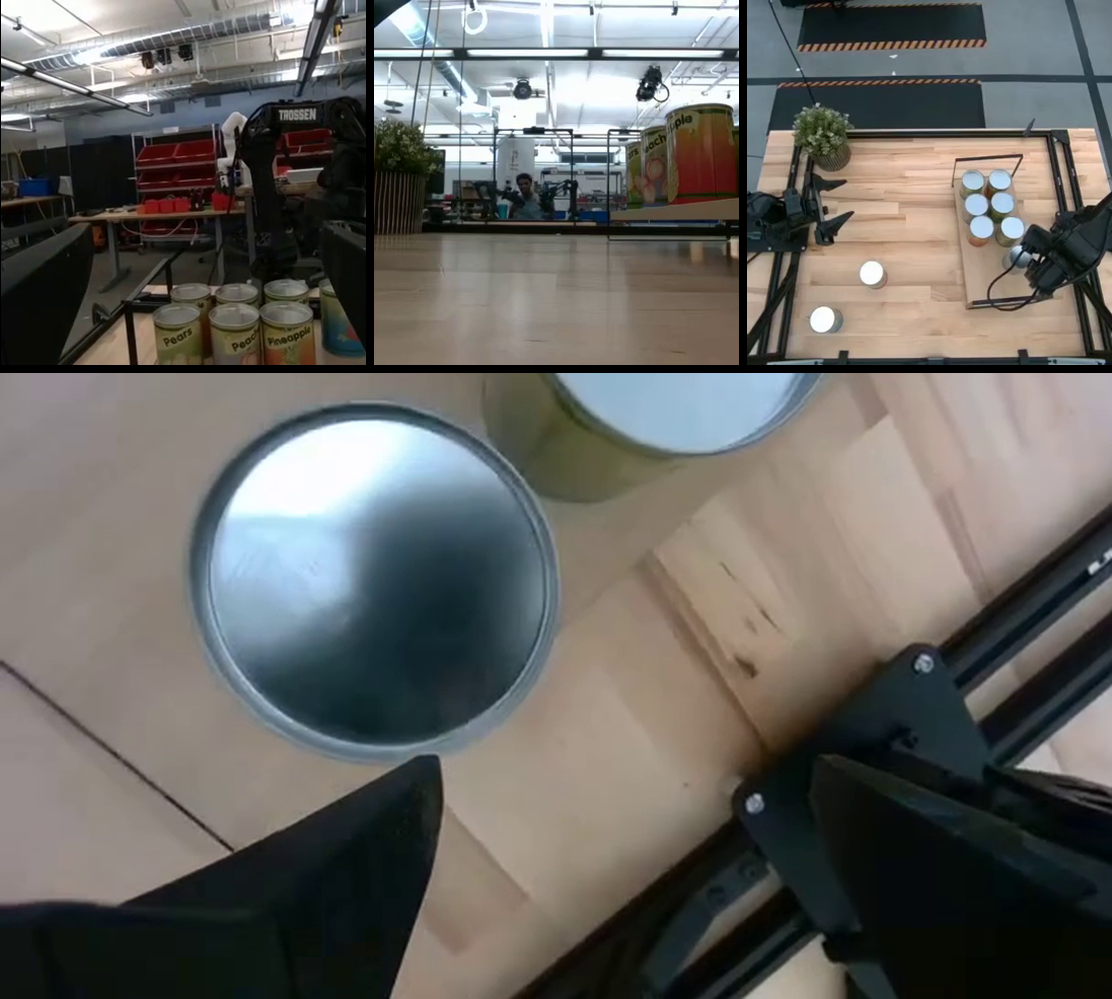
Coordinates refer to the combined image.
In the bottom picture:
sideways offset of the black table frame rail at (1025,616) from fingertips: right by 21.6 centimetres
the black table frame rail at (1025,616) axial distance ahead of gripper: 19.5 centimetres
